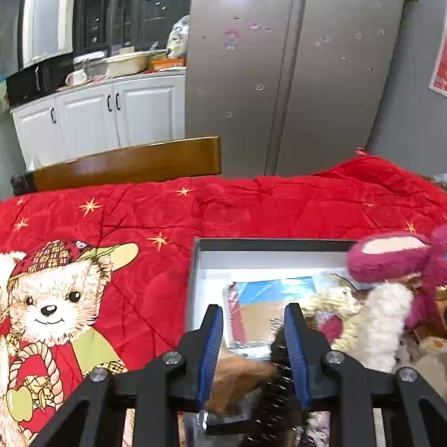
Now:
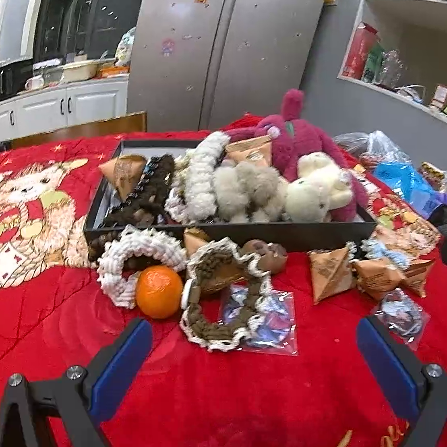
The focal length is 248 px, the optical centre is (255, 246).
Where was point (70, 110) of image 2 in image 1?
[119, 106]
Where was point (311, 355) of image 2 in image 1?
out of view
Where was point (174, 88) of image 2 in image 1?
[242, 87]
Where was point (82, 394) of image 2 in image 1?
on the gripper
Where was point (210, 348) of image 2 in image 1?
out of view
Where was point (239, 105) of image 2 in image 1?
[318, 110]
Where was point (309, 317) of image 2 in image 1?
out of view
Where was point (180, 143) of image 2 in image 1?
[301, 244]
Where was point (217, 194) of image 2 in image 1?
hidden
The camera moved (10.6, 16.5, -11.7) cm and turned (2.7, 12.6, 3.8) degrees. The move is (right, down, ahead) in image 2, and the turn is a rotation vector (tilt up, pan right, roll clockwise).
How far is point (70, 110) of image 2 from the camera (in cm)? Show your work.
Match in image 1: (119, 106)
Lens distortion: too large to triangulate
Depth ≈ 107.9 cm
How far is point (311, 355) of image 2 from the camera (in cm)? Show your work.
Match in image 1: out of view, so can't triangulate
Depth ≈ 17.4 cm
